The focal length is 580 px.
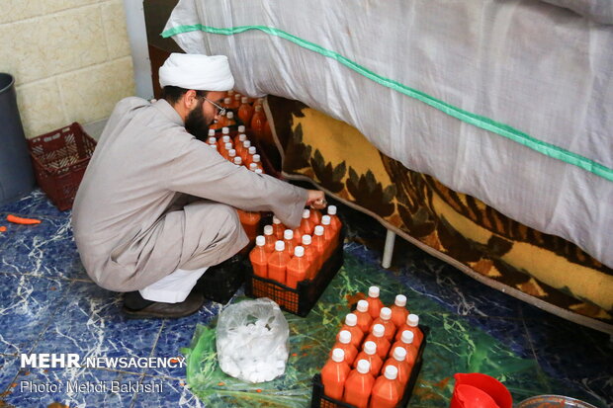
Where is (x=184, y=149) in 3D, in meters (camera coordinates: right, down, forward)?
(-0.45, -0.20, 2.12)

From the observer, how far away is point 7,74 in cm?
305

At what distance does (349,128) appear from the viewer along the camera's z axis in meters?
2.52

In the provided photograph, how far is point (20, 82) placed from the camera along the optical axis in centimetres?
314

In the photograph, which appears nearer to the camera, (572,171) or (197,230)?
(572,171)

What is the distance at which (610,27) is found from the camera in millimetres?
1526

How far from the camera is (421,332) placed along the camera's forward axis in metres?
2.18

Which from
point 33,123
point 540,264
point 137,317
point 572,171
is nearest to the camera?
point 572,171

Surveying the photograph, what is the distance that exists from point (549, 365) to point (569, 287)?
1.48ft

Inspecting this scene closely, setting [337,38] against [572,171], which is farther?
[337,38]

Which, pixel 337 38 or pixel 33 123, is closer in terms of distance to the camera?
pixel 337 38

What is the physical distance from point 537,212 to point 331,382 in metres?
0.88

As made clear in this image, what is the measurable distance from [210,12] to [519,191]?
162cm

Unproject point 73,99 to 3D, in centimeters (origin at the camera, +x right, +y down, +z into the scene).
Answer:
(-137, -62, 340)

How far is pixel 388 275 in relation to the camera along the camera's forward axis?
2734 mm

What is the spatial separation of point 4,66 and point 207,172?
1.62 metres

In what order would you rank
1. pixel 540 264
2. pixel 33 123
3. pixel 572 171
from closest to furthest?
pixel 572 171 → pixel 540 264 → pixel 33 123

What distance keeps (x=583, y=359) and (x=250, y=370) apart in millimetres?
1349

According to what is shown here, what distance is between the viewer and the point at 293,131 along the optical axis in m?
2.78

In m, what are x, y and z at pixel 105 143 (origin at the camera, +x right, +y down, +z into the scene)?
(-0.78, -0.23, 2.24)

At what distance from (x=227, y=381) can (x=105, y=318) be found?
637 mm

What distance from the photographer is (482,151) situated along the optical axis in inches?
75.6

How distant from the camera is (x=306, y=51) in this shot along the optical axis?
2363 mm
